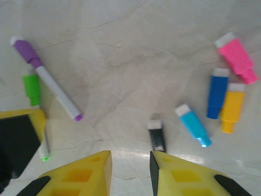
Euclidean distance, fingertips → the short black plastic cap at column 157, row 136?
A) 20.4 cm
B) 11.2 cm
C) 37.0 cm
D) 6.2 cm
D)
